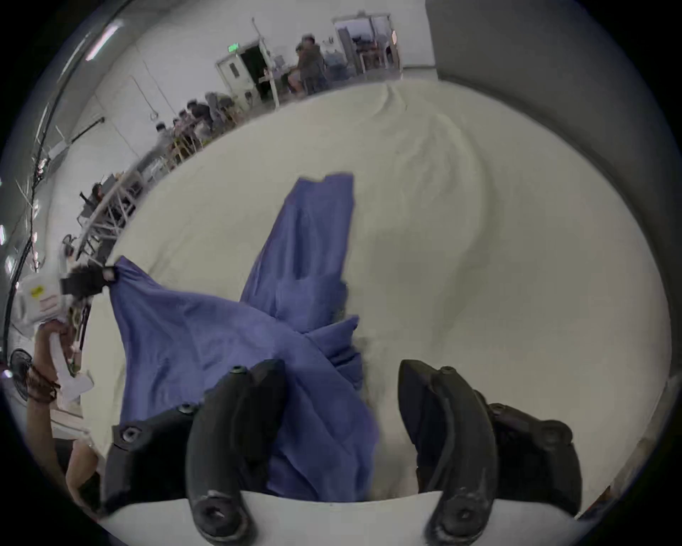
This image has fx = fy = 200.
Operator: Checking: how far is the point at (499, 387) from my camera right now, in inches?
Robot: 4.2
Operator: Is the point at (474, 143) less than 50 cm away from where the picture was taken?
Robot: Yes
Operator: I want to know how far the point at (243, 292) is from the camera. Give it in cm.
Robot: 22.0
